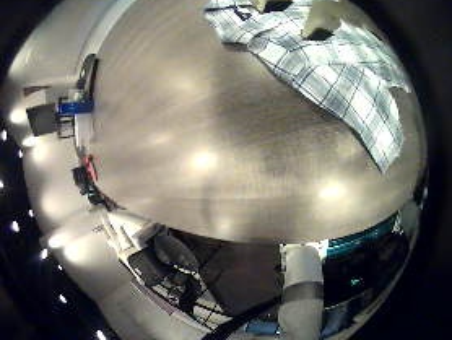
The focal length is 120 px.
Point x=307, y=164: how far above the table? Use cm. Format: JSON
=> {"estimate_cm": 0.0}
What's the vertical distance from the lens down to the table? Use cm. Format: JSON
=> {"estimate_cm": 18.1}
